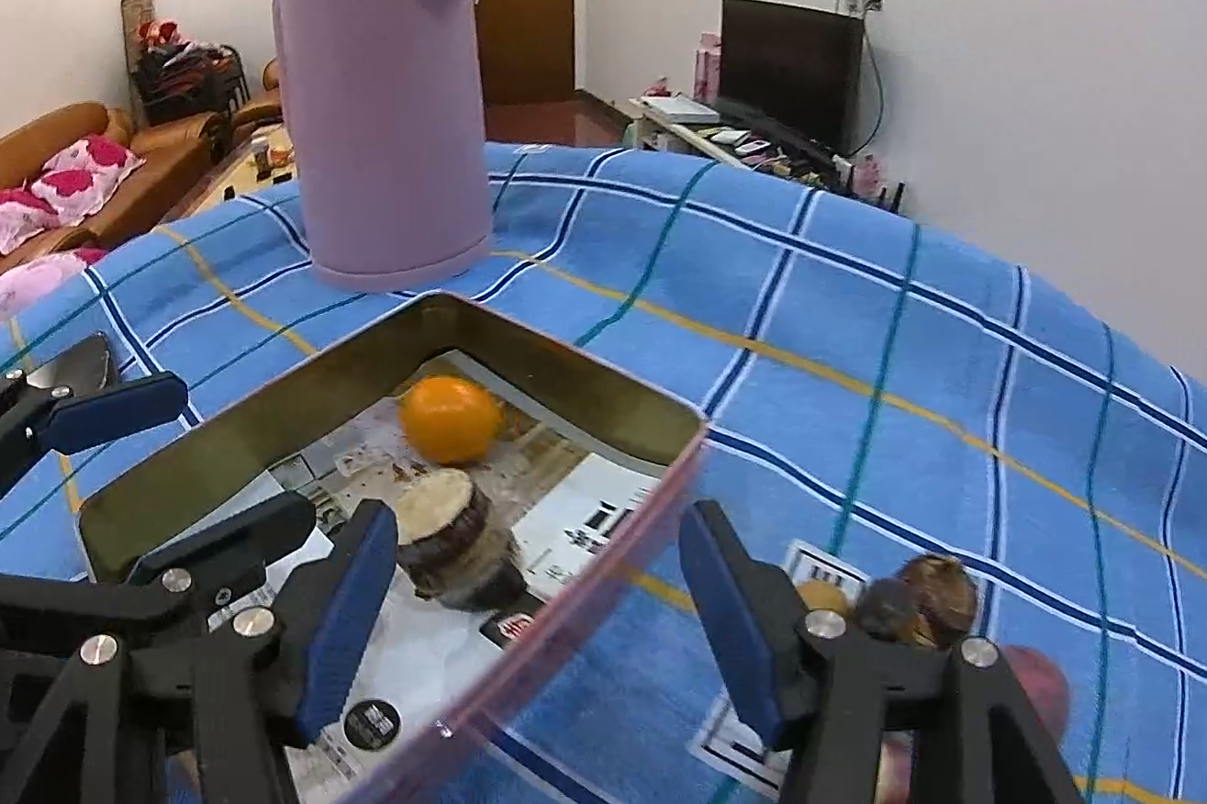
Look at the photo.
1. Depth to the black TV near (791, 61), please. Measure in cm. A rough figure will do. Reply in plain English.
About 152 centimetres.
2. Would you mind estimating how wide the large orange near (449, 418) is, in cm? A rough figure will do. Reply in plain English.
4 centimetres, roughly.
